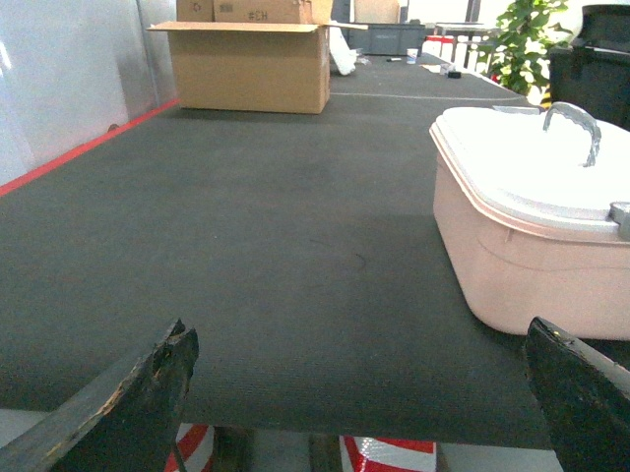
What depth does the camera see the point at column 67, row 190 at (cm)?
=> About 71 centimeters from the camera.
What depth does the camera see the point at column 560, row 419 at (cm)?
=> About 9 centimeters from the camera.
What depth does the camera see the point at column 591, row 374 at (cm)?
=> About 8 centimeters from the camera.
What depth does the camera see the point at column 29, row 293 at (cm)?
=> About 46 centimeters from the camera.
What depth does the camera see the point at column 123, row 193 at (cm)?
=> About 70 centimeters from the camera.
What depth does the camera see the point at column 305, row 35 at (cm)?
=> About 110 centimeters from the camera.
